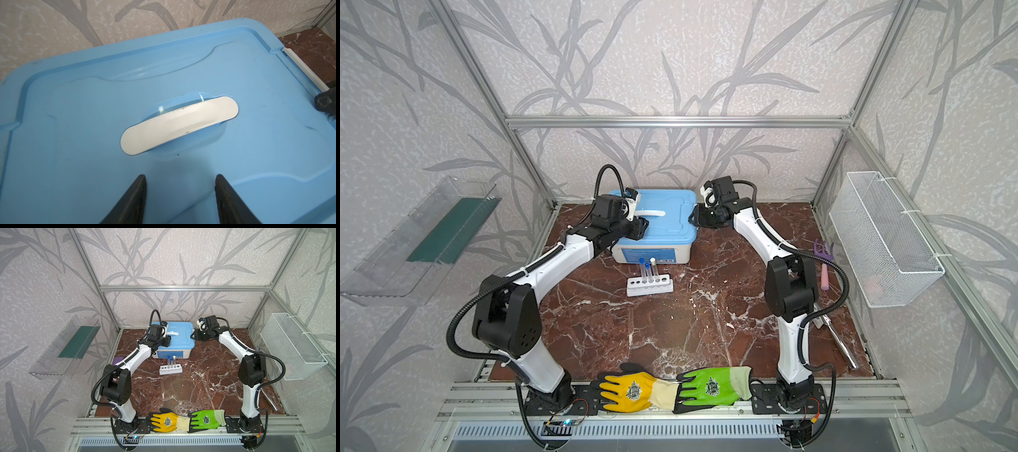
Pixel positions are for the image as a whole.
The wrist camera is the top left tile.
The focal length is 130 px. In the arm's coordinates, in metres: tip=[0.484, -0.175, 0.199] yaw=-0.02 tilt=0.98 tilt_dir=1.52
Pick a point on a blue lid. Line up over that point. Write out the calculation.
Blue lid: at (276, 133)
Where the gripper would land: (179, 183)
Gap right in the image ≈ 0.092 m
Gap up in the image ≈ 0.038 m
Image right, in the arm's axes = (cos(yaw), sin(yaw)) = (cos(-0.02), sin(-0.02)) = (1.000, -0.020)
Image up, in the arm's axes = (-sin(yaw), cos(yaw)) = (0.020, 1.000)
Move = gap right × image right + gap up × image up = 0.092 × (1.000, -0.020) + 0.038 × (0.020, 1.000) = (0.093, 0.036) m
Goal = tip + move = (0.484, -0.175) + (0.093, 0.036) = (0.577, -0.139) m
Length of the move = √(0.093² + 0.036²) = 0.100 m
Lined up to begin with (within 0.02 m)? 0.100 ≥ 0.02, so no
